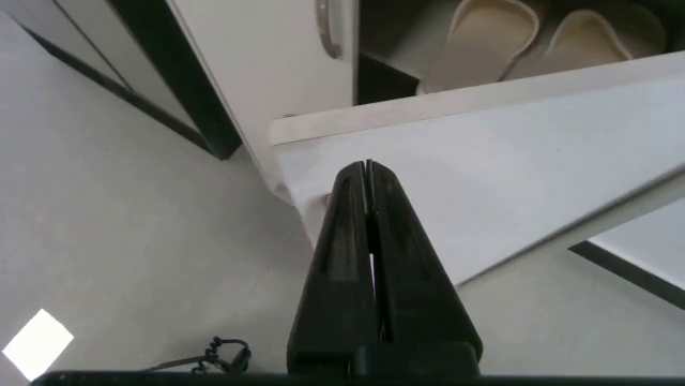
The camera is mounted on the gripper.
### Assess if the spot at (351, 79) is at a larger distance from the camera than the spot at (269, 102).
no

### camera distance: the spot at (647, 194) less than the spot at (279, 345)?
yes

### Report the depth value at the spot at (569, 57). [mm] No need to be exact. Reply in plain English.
From the viewpoint of this photo, the spot at (569, 57) is 415 millimetres away.

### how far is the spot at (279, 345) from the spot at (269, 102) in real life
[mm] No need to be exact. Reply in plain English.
Straight-line distance, the spot at (269, 102) to the spot at (279, 345): 618 millimetres.

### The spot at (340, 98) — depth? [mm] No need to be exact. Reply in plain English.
The scene depth at the spot at (340, 98) is 449 millimetres.

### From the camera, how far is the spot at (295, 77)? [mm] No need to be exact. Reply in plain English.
The spot at (295, 77) is at a depth of 474 millimetres.

